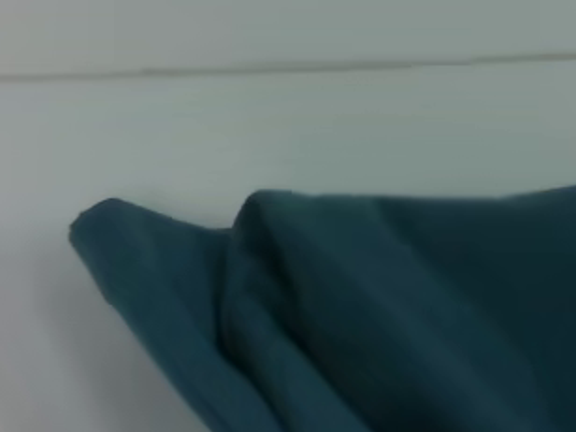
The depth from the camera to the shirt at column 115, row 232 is 0.270 m.
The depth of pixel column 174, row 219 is 0.279 m.
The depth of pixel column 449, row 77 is 0.338 m.
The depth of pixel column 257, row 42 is 0.329 m.
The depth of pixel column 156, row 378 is 0.253 m.
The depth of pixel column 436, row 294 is 0.265 m.
